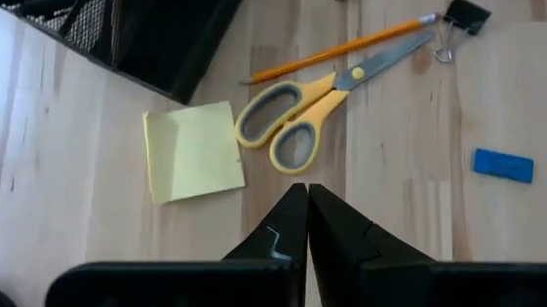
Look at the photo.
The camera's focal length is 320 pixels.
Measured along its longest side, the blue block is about 1.9in.
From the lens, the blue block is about 10.1in away.
